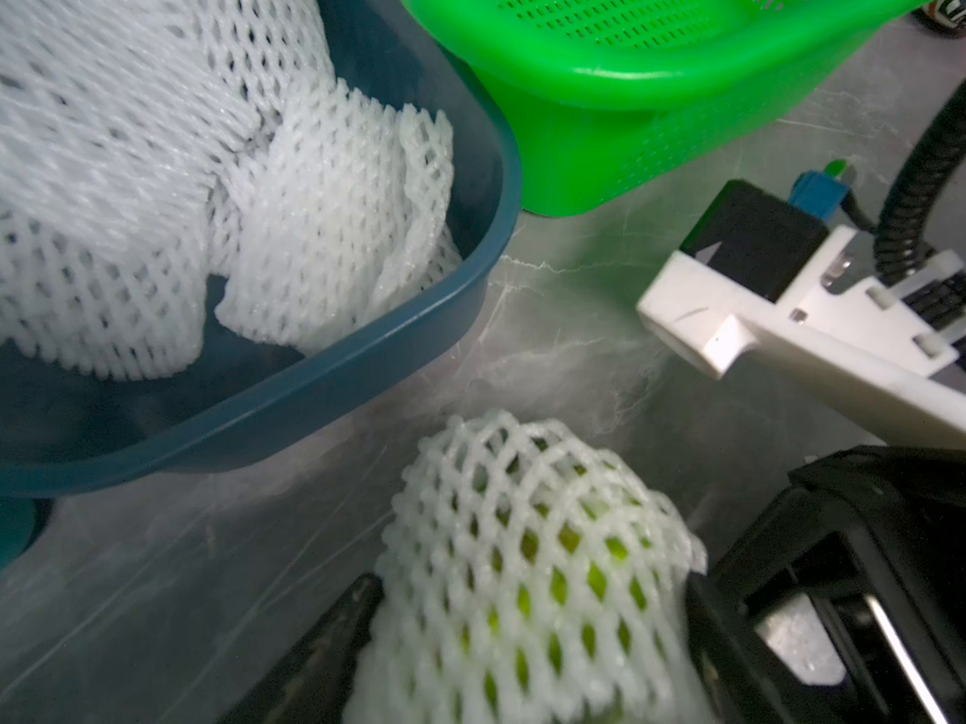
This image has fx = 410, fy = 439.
- Approach-axis distance from fingertips to the dark blue-grey plastic tub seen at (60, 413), please. Tell me briefly.
- About 2.0 inches, forward only.
- How far left/right must the TCP travel to sit in line with the dark blue-grey plastic tub? Tell me briefly.
- 6.2 inches left.
- on the wrist cam picture how far up or down is the dark blue-grey plastic tub from where the fingers aim
Tell me briefly.
- Nudge it 0.6 inches up.
